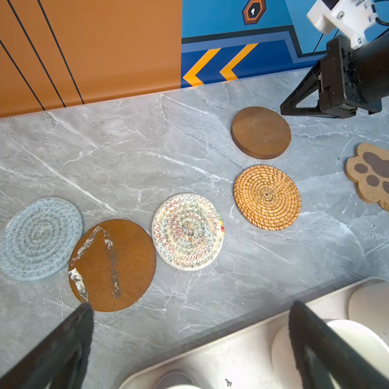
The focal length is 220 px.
| the rattan coaster at (267, 197) left or right of hand | right |
| lateral correction for the paw-shaped coaster at (380, 177) | right |
| forward distance from the jaw tips along the tool axis to the rattan coaster at (267, 197) | 0.243 m |
| forward reach from the gripper tips to the scuffed brown disc at (113, 264) | 0.153 m |
| the wooden disc at (261, 132) or the pale blue-grey woven round at (40, 239) closer to end-of-arm tool | the pale blue-grey woven round |
| sideways move to the scuffed brown disc at (113, 264) | left 0.100 m |
| approach-axis distance from the gripper tips to the zigzag-stitched woven round at (188, 232) | 0.193 m |
